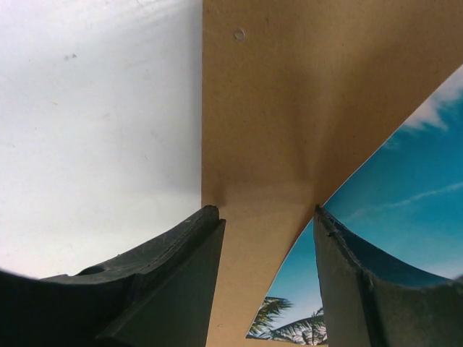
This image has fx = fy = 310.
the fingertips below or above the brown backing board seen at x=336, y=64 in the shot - Below
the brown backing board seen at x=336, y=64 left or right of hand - Right
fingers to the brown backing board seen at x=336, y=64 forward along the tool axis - 0.025 metres
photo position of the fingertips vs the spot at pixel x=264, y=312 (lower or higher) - Higher
